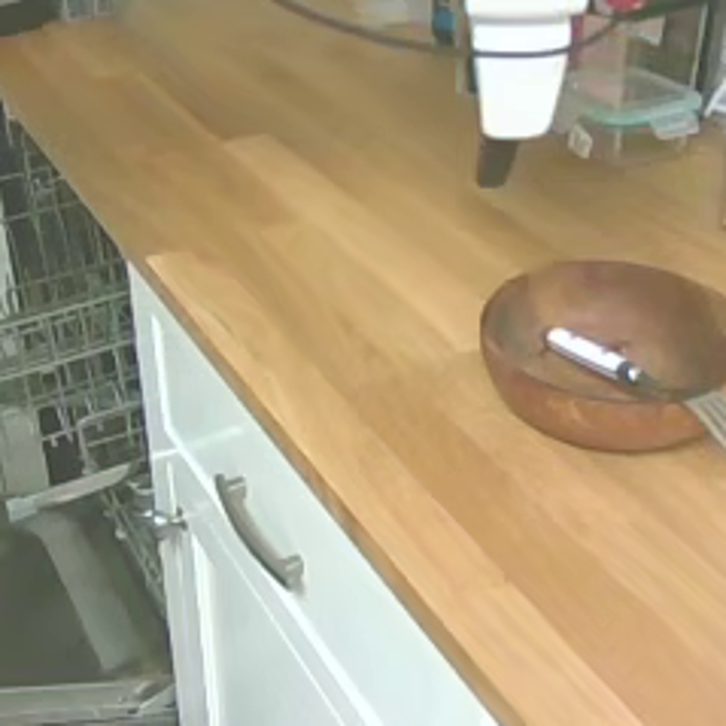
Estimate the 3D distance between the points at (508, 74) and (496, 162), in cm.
12.3
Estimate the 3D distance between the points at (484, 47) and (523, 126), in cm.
5.5
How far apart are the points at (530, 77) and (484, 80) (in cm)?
2.4
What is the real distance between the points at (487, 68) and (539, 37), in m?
0.03
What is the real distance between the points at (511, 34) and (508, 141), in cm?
11.5
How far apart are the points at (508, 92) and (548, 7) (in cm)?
5.3
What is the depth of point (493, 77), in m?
0.63
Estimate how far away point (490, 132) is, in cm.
65.7
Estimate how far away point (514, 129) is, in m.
0.66
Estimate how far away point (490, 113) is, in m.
0.65
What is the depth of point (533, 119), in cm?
65.0
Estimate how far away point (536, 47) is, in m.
0.62
